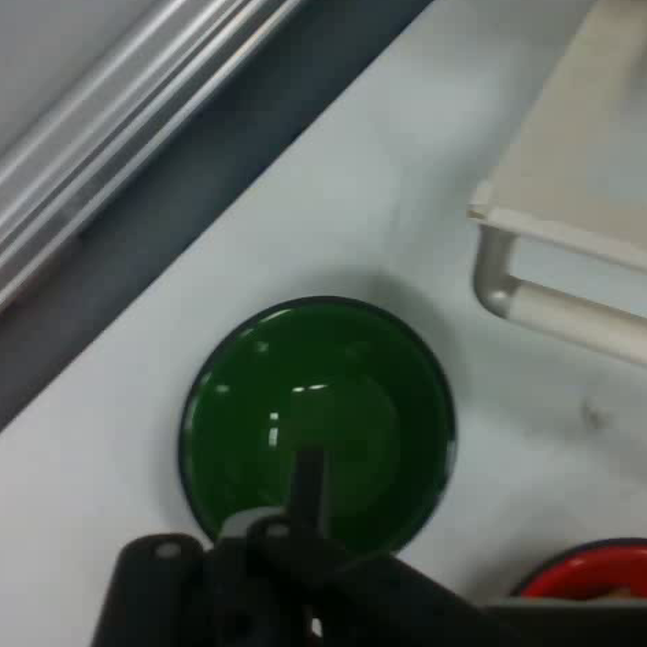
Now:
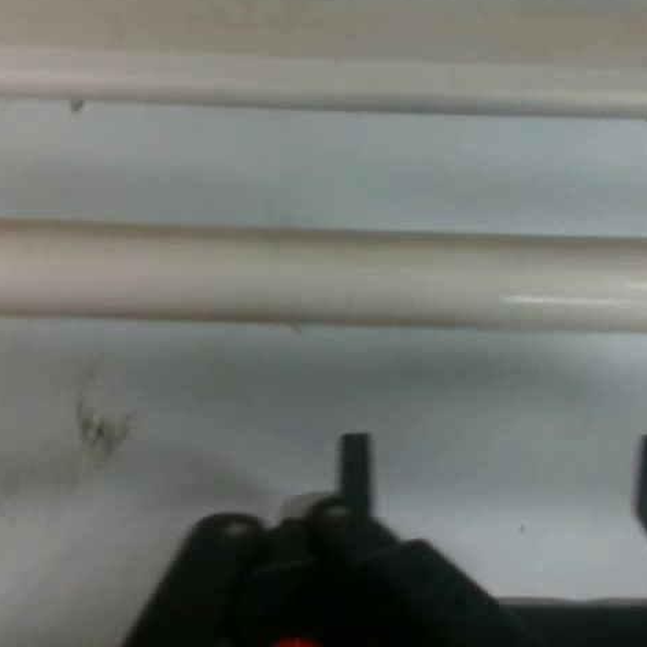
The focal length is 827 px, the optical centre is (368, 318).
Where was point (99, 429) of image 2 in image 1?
[593, 415]
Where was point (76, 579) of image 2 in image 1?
[563, 495]
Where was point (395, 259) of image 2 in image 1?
out of view
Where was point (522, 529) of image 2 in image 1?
out of view
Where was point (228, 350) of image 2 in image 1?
out of view
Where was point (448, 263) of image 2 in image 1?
out of view
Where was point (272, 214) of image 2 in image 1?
out of view
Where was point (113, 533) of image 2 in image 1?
[589, 478]
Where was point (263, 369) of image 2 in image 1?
out of view
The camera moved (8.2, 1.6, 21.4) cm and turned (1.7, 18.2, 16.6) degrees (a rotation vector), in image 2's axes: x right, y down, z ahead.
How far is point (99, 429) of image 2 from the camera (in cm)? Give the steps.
Same point in image 1: (593, 415)
Lens distortion: small
Corrected for the turn = (593, 415) rotated by (-1.7, -18.2, -16.6) degrees = (350, 407)
Parallax in x = 350 − 99 = 251 px
Pixels from centre = 350 − 368 = -18 px
Depth = (focal length × move right − pixels from centre × move ahead) ÷ parallax = (827 × 8.2 − (-18) × 21.4) ÷ 251 = (6781.4 − (-385.2)) ÷ 251 = 7166.6 ÷ 251 = 28.6 cm
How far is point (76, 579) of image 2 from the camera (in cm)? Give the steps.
Same point in image 1: (563, 495)
Lens distortion: small
Corrected for the turn = (563, 495) rotated by (-1.7, -18.2, -16.6) degrees = (345, 490)
Parallax in x = 345 − 76 = 269 px
Pixels from centre = 345 − 368 = -23 px
Depth = (focal length × move right − pixels from centre × move ahead) ÷ parallax = (827 × 8.2 − (-23) × 21.4) ÷ 269 = (6781.4 − (-492.2)) ÷ 269 = 7273.6 ÷ 269 = 27.0 cm
